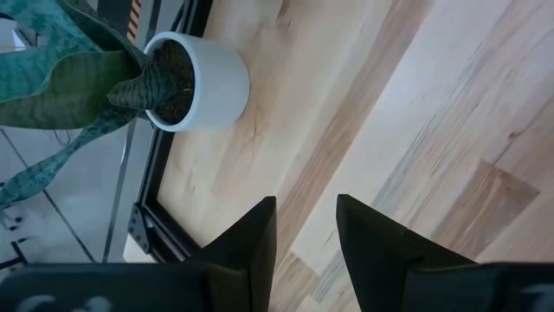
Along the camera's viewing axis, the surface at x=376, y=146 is 249 millimeters out.
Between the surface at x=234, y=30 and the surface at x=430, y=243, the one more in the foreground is the surface at x=430, y=243.
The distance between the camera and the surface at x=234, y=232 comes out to 73 millimeters.
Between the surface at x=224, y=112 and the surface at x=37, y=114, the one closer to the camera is the surface at x=37, y=114.
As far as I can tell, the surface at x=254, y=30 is 301 millimeters from the camera.
